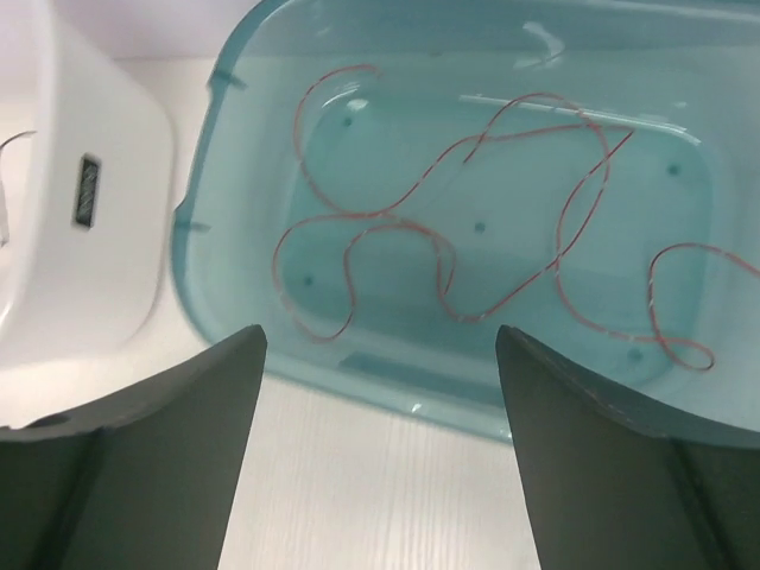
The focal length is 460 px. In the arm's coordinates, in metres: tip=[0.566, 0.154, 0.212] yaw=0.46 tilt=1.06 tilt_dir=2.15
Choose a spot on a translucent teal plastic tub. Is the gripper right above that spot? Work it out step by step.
Translucent teal plastic tub: pixel (666, 71)
Where the gripper would land: (433, 358)
Offset right in the image ≈ 0.153 m
Offset up in the image ≈ 0.174 m
Image right, in the arm's axes = (cos(yaw), sin(yaw)) = (cos(0.46), sin(0.46)) = (0.896, 0.444)
Image up, in the arm's axes = (-sin(yaw), cos(yaw)) = (-0.444, 0.896)
Move = offset right * image right + offset up * image up = 0.153 * (0.896, 0.444) + 0.174 * (-0.444, 0.896) = (0.060, 0.224) m
Goal = tip + move = (0.566, 0.154) + (0.060, 0.224) = (0.626, 0.378) m
Length of the move = sqrt(0.060^2 + 0.224^2) = 0.232 m
Lined up (within 0.02 m)? 0.232 >= 0.02, so no
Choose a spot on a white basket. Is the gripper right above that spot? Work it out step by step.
White basket: pixel (80, 284)
Where the gripper would land: (433, 358)
Offset right in the image ≈ -0.210 m
Offset up in the image ≈ 0.044 m
Image right, in the arm's axes = (cos(yaw), sin(yaw)) = (cos(0.46), sin(0.46)) = (0.896, 0.444)
Image up, in the arm's axes = (-sin(yaw), cos(yaw)) = (-0.444, 0.896)
Move = offset right * image right + offset up * image up = -0.210 * (0.896, 0.444) + 0.044 * (-0.444, 0.896) = (-0.208, -0.054) m
Goal = tip + move = (0.566, 0.154) + (-0.208, -0.054) = (0.358, 0.100) m
Length of the move = sqrt((-0.208)^2 + (-0.054)^2) = 0.215 m
Lined up (within 0.02 m)? 0.215 >= 0.02, so no
